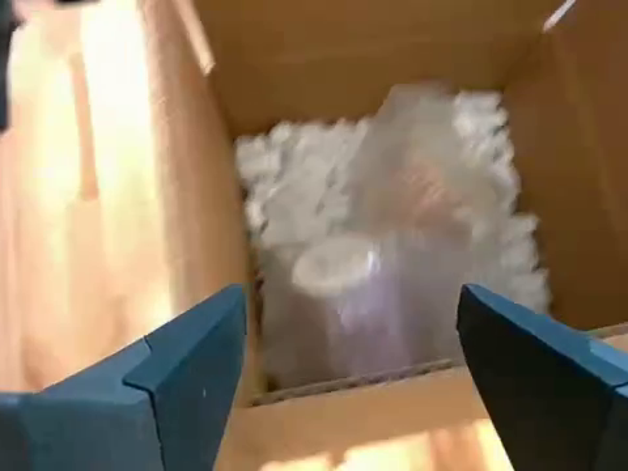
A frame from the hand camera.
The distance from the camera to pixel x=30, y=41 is 18.2 in.
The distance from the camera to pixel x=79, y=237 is 16.7 in.
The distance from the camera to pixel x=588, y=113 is 12.4 in.
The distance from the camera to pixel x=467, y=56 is 14.2 in.
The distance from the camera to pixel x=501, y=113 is 16.3 in.
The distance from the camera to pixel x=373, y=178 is 15.7 in.
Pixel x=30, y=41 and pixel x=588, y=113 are 21.6 in apart.
